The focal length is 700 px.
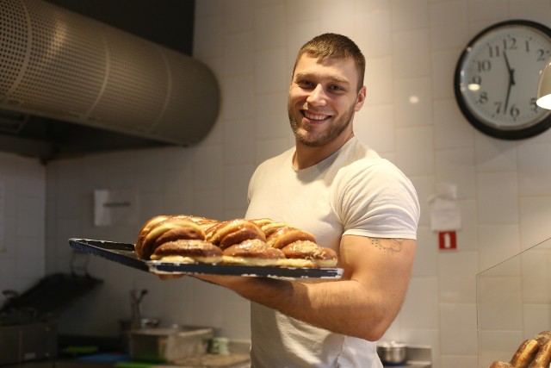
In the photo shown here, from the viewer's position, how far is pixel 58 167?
14.0ft

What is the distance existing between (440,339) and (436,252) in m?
0.38

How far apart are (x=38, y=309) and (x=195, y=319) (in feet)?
2.89

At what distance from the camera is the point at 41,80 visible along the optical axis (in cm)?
276

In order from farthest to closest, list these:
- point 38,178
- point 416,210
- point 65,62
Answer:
point 38,178 > point 65,62 > point 416,210

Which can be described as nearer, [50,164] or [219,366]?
[219,366]

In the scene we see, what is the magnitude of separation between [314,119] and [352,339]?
0.54 m

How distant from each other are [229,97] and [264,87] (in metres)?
0.22

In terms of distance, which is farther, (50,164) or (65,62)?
(50,164)

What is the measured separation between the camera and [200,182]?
3768 mm

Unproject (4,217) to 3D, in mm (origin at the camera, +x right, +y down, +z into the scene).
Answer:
(-1555, 193, 4004)

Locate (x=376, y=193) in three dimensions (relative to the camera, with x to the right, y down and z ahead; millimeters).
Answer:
(228, 21, 1573)

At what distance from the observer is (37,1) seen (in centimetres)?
272

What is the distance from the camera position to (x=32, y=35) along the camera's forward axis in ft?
8.71

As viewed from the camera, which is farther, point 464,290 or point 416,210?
point 464,290

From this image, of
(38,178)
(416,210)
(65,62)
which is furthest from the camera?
(38,178)

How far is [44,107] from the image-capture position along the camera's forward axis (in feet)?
9.40

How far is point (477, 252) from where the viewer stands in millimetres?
3074

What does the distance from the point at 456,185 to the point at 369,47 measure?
789 millimetres

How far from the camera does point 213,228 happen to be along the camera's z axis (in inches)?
55.4

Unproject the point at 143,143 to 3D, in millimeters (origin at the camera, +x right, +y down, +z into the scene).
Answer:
(-738, -226, 3891)

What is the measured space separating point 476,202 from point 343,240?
1.68 meters

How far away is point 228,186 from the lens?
12.1 ft
